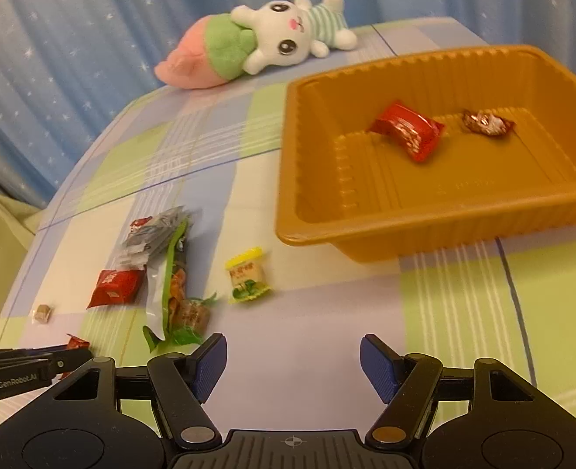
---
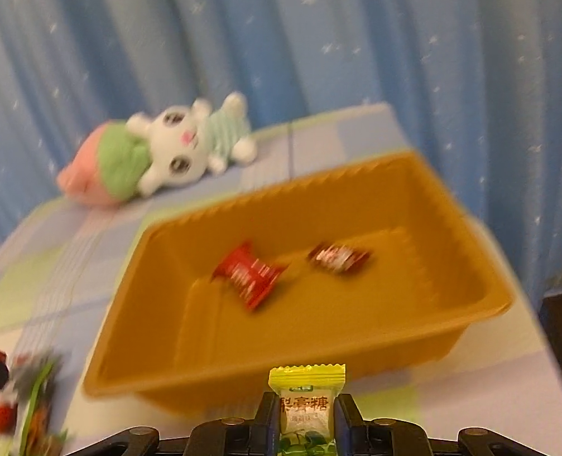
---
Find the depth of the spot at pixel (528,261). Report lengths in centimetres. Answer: About 91.0 centimeters.
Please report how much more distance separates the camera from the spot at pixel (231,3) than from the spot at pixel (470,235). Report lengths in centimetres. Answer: About 48.3 centimeters.
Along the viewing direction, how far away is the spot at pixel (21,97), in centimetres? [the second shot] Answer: About 78.3 centimeters.
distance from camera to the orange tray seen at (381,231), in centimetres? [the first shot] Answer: About 15.2 centimeters.
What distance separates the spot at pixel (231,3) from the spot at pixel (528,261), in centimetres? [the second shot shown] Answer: About 89.4 centimeters.
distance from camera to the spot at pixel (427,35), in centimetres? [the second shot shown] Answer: About 75.4 centimeters.
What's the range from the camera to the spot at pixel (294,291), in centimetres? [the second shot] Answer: About 36.0 centimeters.
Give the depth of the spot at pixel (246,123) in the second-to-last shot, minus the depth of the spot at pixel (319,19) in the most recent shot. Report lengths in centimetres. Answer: -29.9 centimeters.
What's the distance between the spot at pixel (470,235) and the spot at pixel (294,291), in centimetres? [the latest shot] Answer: About 16.2 centimeters.
